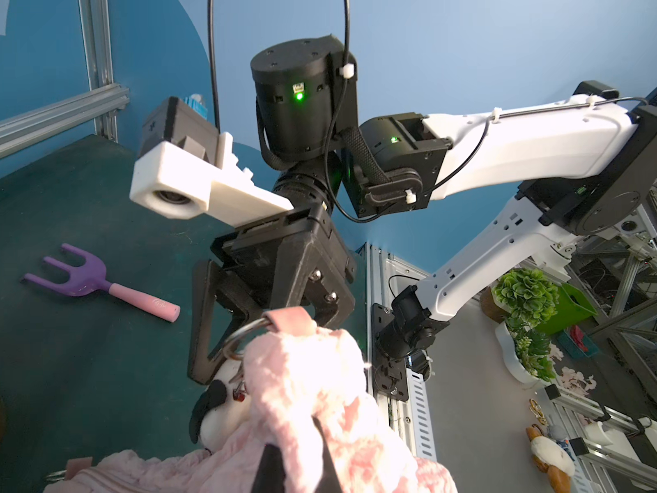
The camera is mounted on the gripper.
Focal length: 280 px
the surface at column 581, row 47 observed depth ... 52 cm
the surface at column 125, row 335 z-depth ... 35 cm
measured depth of the surface at column 84, row 275 ... 36 cm
the surface at column 230, row 261 z-depth ... 19 cm
